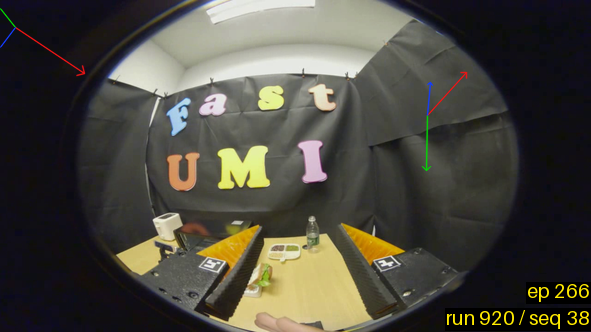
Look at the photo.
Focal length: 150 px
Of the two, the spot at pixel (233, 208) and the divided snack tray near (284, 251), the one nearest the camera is the divided snack tray near (284, 251).
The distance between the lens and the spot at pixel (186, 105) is thirty-four inches.
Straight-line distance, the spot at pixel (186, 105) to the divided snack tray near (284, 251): fifty-four inches.
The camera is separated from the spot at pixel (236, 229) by twenty-two inches.
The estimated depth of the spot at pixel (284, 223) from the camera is thirty-five inches.
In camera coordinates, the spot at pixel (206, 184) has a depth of thirty-four inches.
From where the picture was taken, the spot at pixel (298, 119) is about thirty-eight inches away.
